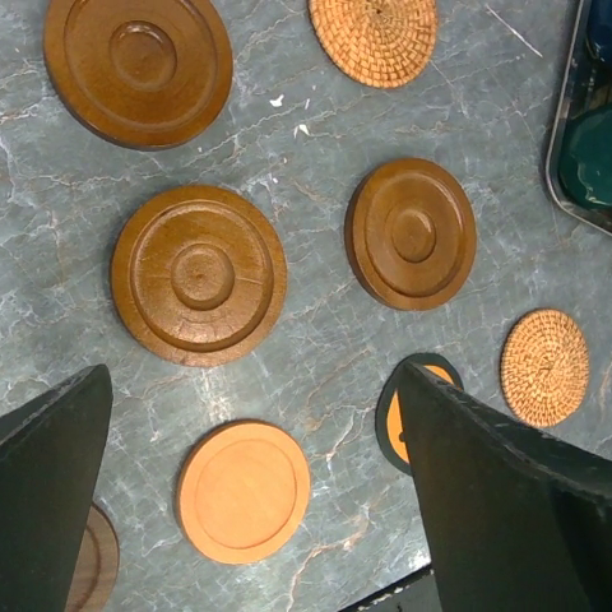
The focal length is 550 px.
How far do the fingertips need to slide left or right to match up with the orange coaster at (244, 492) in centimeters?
left: 0.9cm
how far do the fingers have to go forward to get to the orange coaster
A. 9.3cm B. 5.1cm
B
